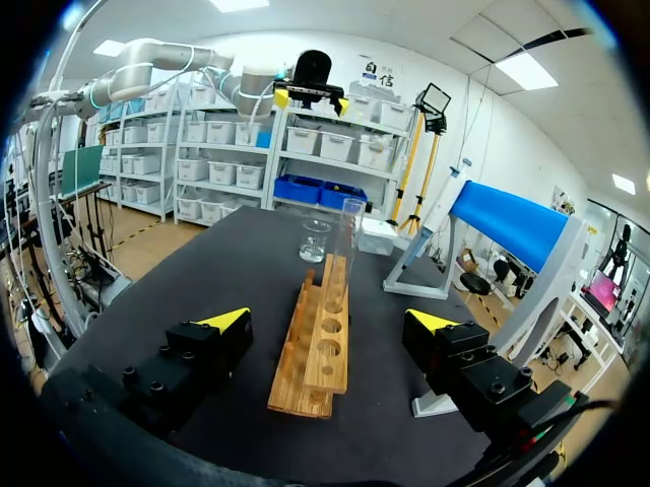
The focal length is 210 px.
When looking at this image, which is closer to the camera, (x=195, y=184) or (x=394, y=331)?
(x=394, y=331)

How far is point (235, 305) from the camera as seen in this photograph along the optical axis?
1.017 feet

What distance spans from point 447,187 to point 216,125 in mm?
2186

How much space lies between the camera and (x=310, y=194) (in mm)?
1867

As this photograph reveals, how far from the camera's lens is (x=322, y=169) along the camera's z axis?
2.36 m

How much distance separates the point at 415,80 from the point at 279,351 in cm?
280.1

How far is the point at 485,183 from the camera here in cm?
226.1

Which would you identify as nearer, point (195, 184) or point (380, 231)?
point (380, 231)

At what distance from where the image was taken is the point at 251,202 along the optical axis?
2.20 meters

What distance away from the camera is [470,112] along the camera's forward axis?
193.4 centimetres

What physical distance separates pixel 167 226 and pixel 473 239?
3.86 meters

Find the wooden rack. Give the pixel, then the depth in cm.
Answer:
(316, 350), 17.3 cm

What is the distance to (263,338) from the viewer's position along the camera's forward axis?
266mm

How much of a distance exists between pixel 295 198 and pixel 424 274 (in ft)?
5.07

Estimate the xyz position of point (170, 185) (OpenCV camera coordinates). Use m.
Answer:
(-2.051, -0.675, 2.144)

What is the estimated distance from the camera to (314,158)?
180.2 centimetres

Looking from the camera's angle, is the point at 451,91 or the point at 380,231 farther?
the point at 451,91

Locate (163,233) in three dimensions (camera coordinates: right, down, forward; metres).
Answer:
(-1.815, -0.040, 1.825)
